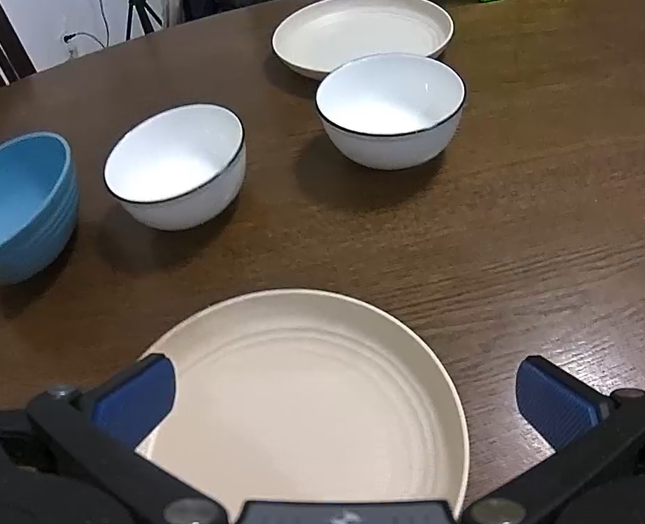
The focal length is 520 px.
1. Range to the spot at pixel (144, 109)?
The spot at pixel (144, 109) sits about 0.549 m away.
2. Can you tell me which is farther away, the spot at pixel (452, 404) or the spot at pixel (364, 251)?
The spot at pixel (364, 251) is further away.
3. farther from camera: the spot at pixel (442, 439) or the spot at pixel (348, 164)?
The more distant is the spot at pixel (348, 164).
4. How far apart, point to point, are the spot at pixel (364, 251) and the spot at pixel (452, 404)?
About 0.145 m, straight-line.
